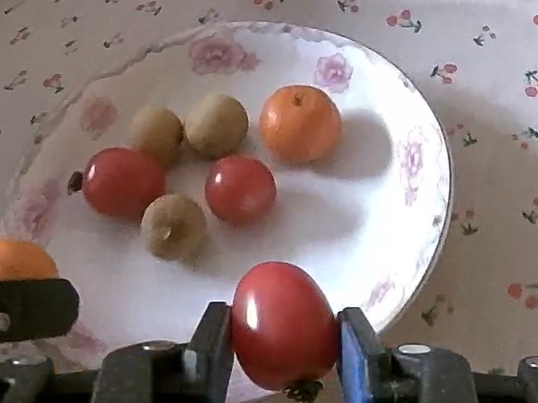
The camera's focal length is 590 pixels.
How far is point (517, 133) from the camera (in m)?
0.260
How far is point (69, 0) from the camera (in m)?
0.384
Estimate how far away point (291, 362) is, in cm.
13.1
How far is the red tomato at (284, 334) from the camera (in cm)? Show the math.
Real size ≈ 3.0 cm
Edge pixels: (262, 264), (300, 384)
Size in pixels = √((300 - 262)² + (384 - 264)²) = 126 px
Distance from the camera = focal length × real size / size in pixels = 590 × 3.0 / 126 = 14.0 cm
